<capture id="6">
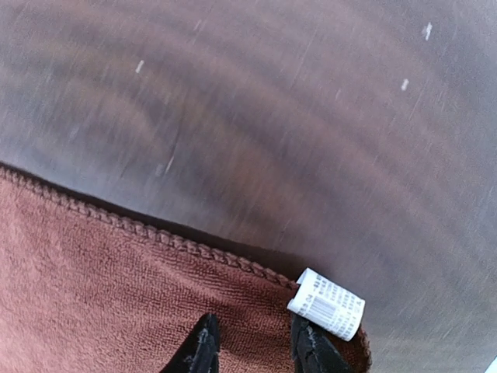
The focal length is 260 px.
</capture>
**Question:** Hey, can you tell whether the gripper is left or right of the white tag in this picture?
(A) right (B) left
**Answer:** (B) left

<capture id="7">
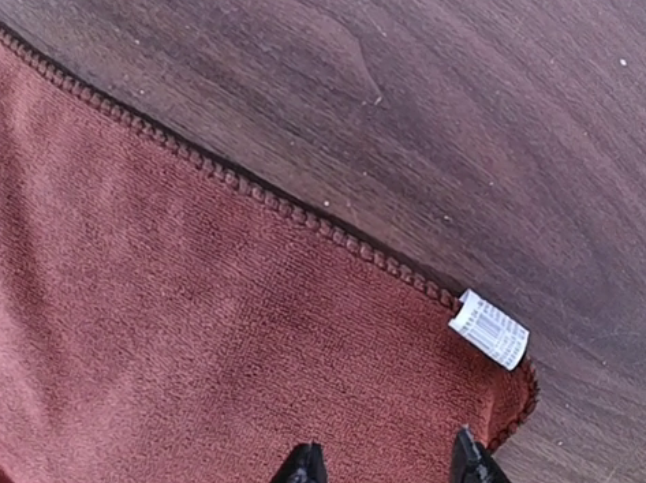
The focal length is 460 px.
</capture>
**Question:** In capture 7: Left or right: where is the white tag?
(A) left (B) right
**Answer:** (B) right

